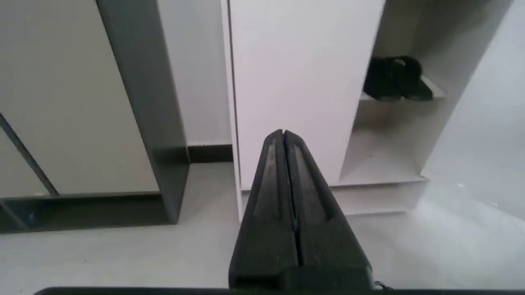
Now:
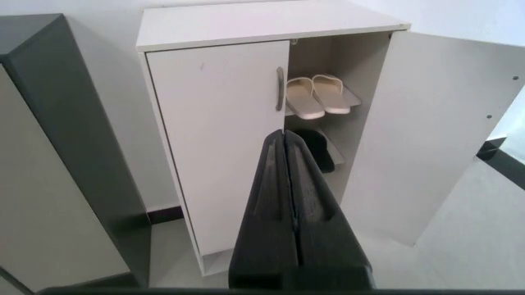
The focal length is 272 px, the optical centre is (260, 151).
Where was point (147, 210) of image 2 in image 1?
[188, 143]
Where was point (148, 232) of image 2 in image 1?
[185, 168]
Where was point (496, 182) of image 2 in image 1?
out of view
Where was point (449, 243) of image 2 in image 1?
out of view
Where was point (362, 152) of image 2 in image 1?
[489, 63]
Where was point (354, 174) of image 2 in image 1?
[465, 102]
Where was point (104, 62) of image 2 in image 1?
out of view
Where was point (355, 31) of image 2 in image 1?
out of view
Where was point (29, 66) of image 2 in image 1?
out of view
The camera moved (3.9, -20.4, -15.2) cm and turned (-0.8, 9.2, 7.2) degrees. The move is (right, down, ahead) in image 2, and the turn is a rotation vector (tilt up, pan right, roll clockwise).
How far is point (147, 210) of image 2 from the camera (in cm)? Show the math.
In image 1: (188, 143)
Lens distortion: small
Without the rotation = (188, 143) rotated by (0.8, -9.2, -7.2) degrees = (138, 151)
Disparity in y = 151 − 210 = -59 px
Pixels from centre = 151 − 151 = 0 px
Depth = (focal length × move down − pixels from centre × move ahead) ÷ disparity = (272 × (-20.4) − 0 × (-15.2)) ÷ (-59) = (-5548.8 − 0) ÷ (-59) = -5548.8 ÷ (-59) = 94.0 cm
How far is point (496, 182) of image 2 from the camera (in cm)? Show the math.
In image 1: out of view, so can't triangulate
Depth by eye ≈ 113.4 cm
